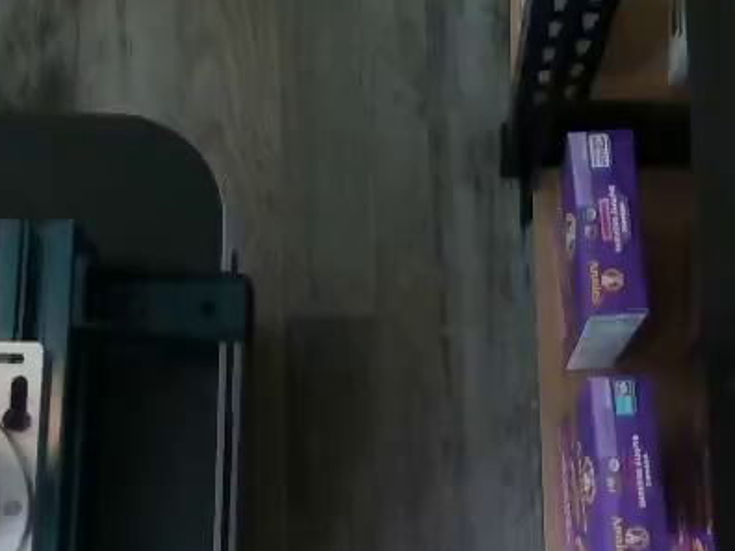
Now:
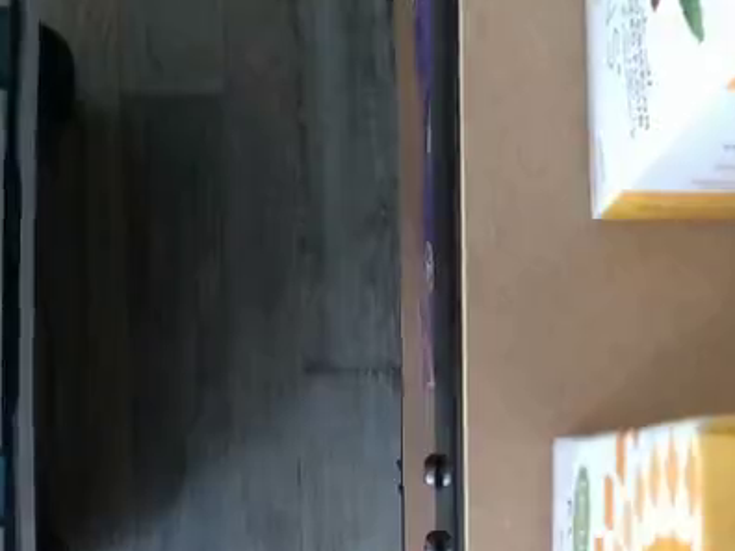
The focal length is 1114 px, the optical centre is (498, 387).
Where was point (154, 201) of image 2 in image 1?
[313, 411]
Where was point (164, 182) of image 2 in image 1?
[321, 394]
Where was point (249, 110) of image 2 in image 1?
[398, 327]
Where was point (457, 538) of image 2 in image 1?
out of view
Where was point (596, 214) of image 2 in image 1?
out of view
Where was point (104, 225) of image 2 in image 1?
[267, 434]
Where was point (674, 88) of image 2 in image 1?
out of view
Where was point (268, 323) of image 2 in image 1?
[414, 522]
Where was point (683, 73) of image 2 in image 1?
out of view
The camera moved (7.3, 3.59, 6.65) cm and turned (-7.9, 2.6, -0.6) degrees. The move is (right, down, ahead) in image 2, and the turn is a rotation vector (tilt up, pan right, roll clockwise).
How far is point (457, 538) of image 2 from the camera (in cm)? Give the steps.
In image 1: out of view, so can't triangulate
Depth ≈ 26.1 cm
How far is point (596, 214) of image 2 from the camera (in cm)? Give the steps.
In image 1: out of view, so can't triangulate
Depth ≈ 25.0 cm
